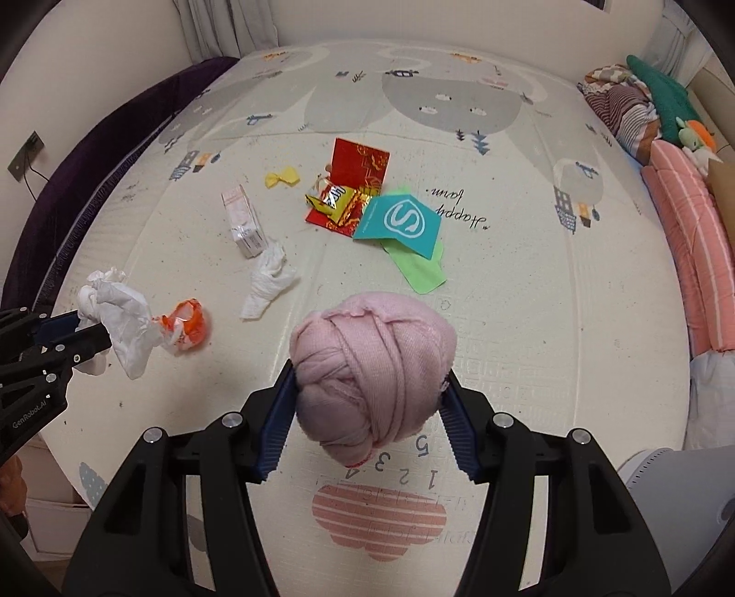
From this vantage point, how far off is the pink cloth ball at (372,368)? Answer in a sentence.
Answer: Its depth is about 9.1 cm.
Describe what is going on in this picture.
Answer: Two black grippers are at work over a pale, printed play mat, one holding a bundle of cloth and the other some crumpled white material, with colourful paper and wrappers scattered beyond them.
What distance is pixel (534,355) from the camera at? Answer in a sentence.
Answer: It's about 32.6 cm away.
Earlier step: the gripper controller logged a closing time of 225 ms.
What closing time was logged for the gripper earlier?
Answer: The logged closing time was 225 ms.
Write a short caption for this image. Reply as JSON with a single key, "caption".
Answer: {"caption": "Grippers tidying up a printed mat strewn with paper and wrappers"}
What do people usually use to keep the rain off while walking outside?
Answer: An umbrella
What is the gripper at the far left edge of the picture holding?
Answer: Crumpled white tissue
